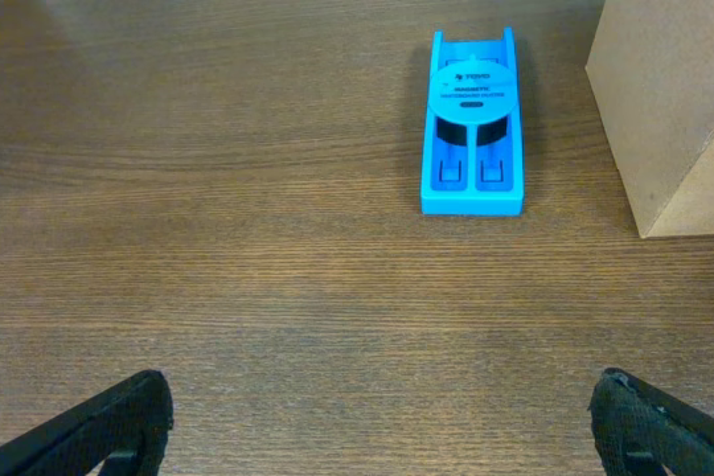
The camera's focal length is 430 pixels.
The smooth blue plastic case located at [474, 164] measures 52 mm across.
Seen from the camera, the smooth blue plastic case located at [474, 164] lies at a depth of 226 mm.
